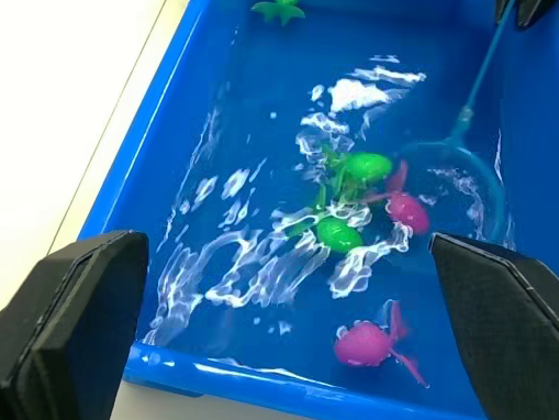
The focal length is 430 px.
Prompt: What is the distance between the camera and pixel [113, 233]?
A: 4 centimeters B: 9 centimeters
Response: B: 9 centimeters

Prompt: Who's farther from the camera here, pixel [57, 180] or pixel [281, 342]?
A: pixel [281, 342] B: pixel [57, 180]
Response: B: pixel [57, 180]

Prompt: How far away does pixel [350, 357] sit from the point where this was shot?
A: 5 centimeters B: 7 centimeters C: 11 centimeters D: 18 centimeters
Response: D: 18 centimeters

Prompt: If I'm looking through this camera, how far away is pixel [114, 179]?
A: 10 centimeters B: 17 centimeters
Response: B: 17 centimeters

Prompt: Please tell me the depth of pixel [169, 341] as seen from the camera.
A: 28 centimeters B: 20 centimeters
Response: B: 20 centimeters

